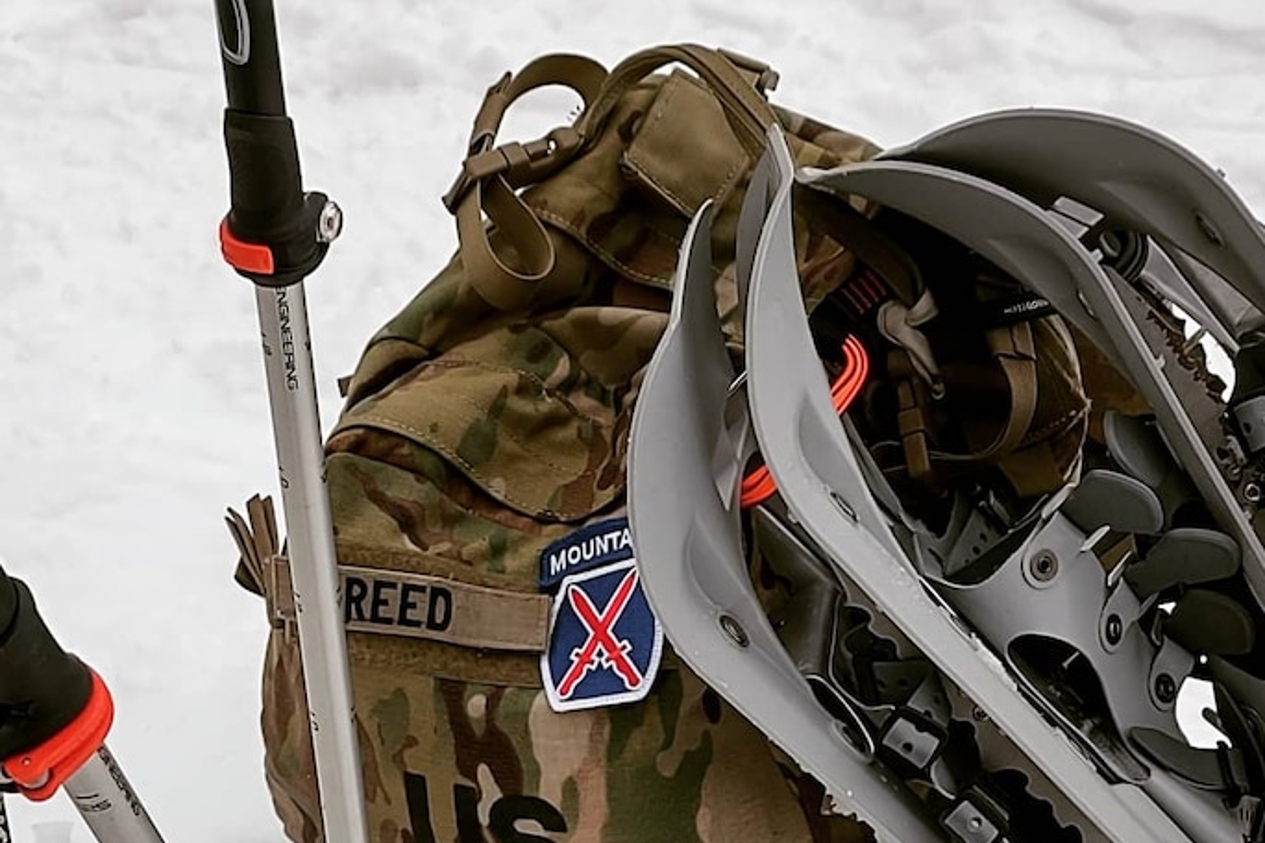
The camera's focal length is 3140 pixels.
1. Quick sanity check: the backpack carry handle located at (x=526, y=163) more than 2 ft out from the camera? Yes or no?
yes
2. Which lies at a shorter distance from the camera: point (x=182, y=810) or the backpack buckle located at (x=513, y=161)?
Between point (x=182, y=810) and the backpack buckle located at (x=513, y=161), the one more in the foreground is the backpack buckle located at (x=513, y=161).
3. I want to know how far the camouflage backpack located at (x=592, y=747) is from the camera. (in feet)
Measured from the camera, the camouflage backpack located at (x=592, y=747) is 4.7 ft away.
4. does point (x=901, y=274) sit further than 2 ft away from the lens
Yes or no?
yes
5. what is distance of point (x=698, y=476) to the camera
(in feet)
The range from the camera to point (x=698, y=476) is 4.4 ft.
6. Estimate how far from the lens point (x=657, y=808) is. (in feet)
From the viewpoint of this photo, point (x=657, y=808) is 4.7 ft away.
